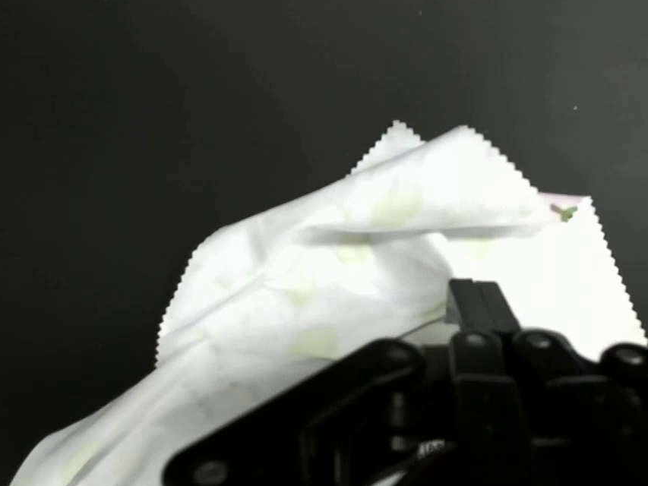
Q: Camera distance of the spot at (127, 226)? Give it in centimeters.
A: 21.4 cm
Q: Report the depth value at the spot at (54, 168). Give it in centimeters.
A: 21.7 cm
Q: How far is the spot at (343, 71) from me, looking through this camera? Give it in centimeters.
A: 20.4 cm
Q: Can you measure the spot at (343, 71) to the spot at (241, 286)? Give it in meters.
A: 0.086 m
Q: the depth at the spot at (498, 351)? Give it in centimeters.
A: 11.9 cm
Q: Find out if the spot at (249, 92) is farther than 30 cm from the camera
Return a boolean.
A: False
